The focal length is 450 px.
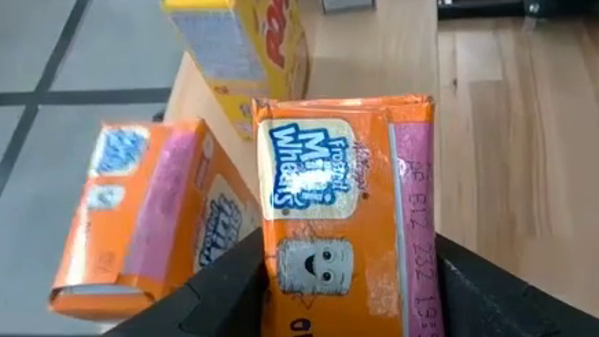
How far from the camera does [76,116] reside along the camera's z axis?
1.78 meters

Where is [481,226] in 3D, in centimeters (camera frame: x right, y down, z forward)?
(16.1, 5.1, 39.0)

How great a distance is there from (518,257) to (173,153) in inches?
12.70

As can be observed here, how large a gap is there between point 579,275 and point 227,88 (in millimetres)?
315

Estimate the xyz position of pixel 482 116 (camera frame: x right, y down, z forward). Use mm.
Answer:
(183, -52, 440)

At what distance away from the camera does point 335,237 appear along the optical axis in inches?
3.30

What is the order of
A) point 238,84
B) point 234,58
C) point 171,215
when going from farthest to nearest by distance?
point 238,84
point 234,58
point 171,215

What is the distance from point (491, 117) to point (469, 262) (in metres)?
0.39

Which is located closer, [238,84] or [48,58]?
[238,84]

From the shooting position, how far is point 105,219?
0.487 ft

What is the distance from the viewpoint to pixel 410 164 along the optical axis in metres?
0.09

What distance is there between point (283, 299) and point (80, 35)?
7.500 ft

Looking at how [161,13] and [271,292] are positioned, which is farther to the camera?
[161,13]

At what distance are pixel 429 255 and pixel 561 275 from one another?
34.0cm

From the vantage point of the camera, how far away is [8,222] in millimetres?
1602

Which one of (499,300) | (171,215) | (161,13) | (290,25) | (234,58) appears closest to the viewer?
(499,300)

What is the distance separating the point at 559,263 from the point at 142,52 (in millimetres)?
1850

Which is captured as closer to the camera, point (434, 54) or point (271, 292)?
point (271, 292)

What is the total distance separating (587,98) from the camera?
0.42 metres

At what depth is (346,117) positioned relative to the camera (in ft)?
0.30

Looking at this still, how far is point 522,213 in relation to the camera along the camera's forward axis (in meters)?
0.39

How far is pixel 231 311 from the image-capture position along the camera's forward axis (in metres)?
0.07

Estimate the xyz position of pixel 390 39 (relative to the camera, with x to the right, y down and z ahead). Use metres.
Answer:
(0.066, -0.093, 0.321)
